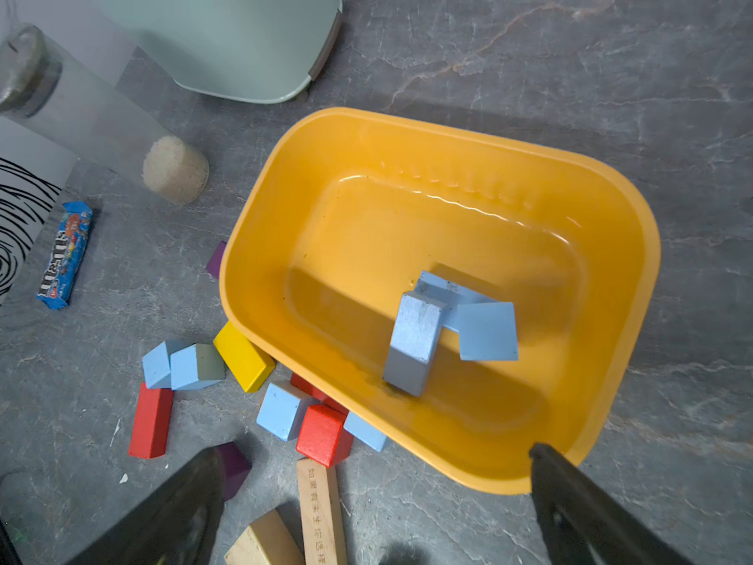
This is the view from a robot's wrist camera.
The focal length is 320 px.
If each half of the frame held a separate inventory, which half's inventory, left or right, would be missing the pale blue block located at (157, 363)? right
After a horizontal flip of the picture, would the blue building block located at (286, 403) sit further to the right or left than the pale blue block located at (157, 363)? left
